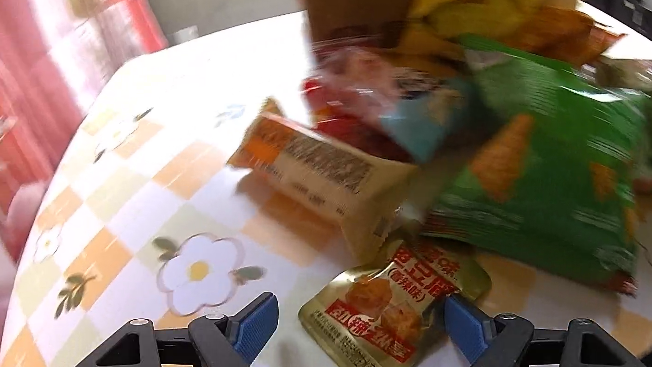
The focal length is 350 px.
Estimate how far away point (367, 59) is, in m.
0.20
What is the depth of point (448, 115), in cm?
17.6
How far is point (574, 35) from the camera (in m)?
0.17
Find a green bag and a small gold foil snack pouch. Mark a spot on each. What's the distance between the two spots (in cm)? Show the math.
Green bag: at (544, 195), depth ≈ 14.6 cm
Small gold foil snack pouch: at (372, 319), depth ≈ 15.6 cm
Gap in the image plane ≈ 10.0 cm
Depth gap = 15.6 - 14.6 = 1.0 cm
Total distance = √(gap in the image plane² + depth gap²) = √(10.0² + 1.0²) = 10.0 cm
